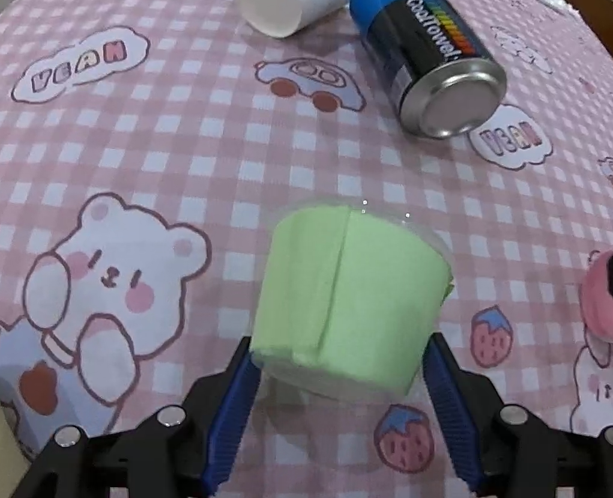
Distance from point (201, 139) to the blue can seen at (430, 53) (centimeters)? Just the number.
12
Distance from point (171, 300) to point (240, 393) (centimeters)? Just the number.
6
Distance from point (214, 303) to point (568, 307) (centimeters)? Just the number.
19
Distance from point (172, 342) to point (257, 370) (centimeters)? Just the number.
4
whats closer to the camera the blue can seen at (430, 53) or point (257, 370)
point (257, 370)
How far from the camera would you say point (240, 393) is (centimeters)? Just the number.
9
